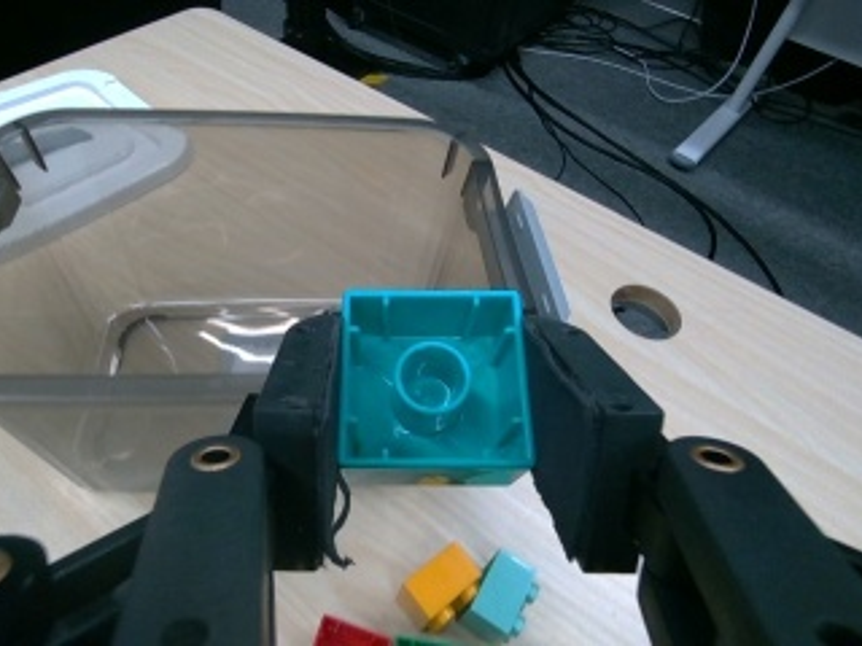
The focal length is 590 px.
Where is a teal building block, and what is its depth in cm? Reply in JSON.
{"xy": [491, 620], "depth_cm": 24.9}
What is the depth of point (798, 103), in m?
1.878
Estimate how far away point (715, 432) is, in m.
0.354
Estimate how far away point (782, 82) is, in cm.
180.1
